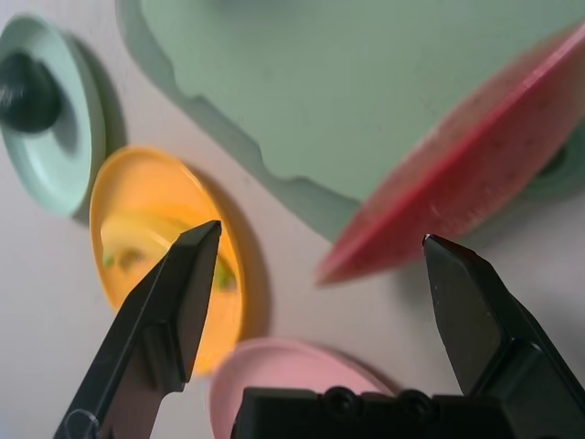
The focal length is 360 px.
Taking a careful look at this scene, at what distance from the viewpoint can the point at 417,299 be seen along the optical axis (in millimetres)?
195

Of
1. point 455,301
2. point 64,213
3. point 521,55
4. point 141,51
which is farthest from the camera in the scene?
point 64,213

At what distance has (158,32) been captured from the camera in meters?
0.27

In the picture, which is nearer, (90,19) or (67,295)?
(90,19)

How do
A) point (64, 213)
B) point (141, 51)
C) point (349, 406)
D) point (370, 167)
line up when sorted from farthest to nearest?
1. point (64, 213)
2. point (141, 51)
3. point (370, 167)
4. point (349, 406)

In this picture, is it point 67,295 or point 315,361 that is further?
point 67,295

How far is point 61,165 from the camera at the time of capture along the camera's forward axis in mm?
381

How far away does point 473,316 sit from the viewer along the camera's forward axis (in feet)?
0.29

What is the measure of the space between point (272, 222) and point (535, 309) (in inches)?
6.06

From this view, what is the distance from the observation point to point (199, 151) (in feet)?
0.89

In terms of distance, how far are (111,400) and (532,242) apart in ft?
0.57

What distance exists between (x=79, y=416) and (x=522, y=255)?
179 millimetres

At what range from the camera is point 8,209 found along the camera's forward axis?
1.564 ft

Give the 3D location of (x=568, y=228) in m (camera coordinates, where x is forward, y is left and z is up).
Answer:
(0.154, -0.119, -0.003)

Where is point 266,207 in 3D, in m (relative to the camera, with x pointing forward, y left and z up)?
(0.246, 0.018, 0.010)

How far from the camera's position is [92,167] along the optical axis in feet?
1.08

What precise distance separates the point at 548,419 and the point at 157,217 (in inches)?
10.90

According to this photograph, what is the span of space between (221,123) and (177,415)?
0.28 meters

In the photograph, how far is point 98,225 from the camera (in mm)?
346

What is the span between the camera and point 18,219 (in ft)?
1.53

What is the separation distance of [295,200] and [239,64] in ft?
0.32

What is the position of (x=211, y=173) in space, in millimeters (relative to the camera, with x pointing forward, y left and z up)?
(269, 60, 36)

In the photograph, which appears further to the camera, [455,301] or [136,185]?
[136,185]
